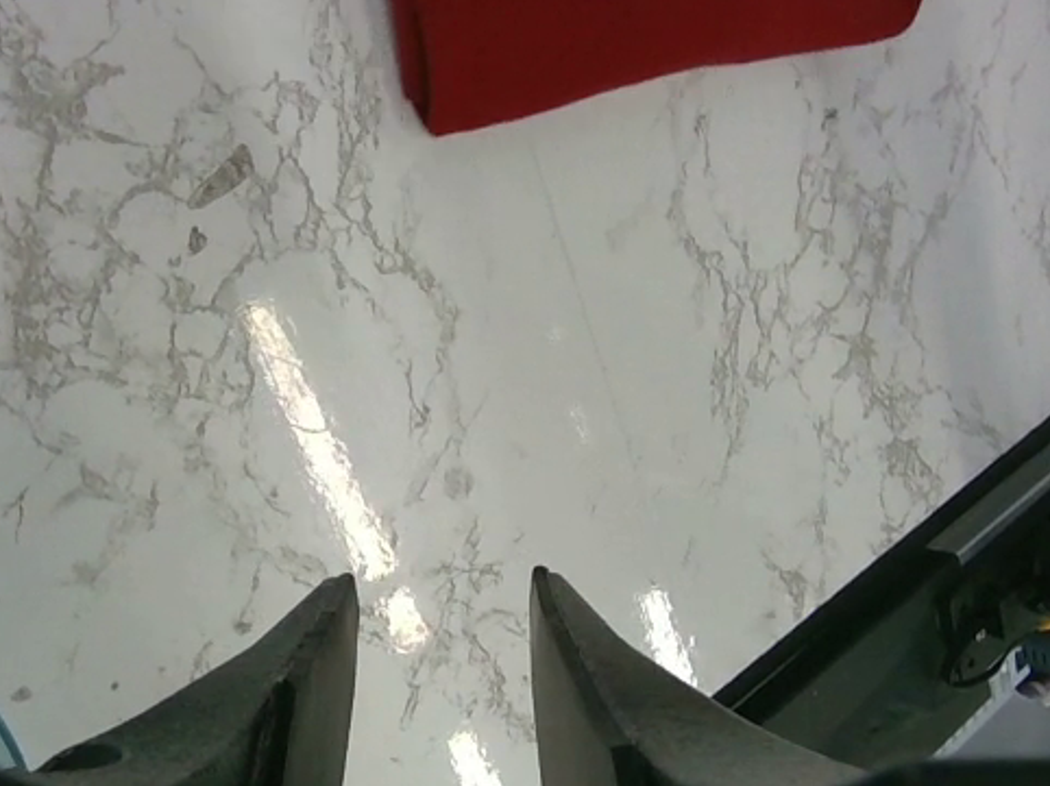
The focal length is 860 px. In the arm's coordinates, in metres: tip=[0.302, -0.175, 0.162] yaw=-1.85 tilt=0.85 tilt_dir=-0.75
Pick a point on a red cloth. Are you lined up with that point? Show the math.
Red cloth: pixel (506, 40)
Where the gripper would land if it went straight down: (230, 482)
Error right in the image ≈ 0.097 m
Error up in the image ≈ 0.148 m
Image right, in the arm's axes = (cos(yaw), sin(yaw)) = (cos(-1.85), sin(-1.85)) = (-0.276, -0.961)
Image up, in the arm's axes = (-sin(yaw), cos(yaw)) = (0.961, -0.276)
Move = error right × image right + error up × image up = 0.097 × (-0.276, -0.961) + 0.148 × (0.961, -0.276) = (0.115, -0.134) m
New position = tip + move = (0.302, -0.175) + (0.115, -0.134) = (0.417, -0.309) m
Distance to move = √(0.115² + (-0.134)²) = 0.177 m
Lined up (within 0.02 m)? 0.177 ≥ 0.02, so no
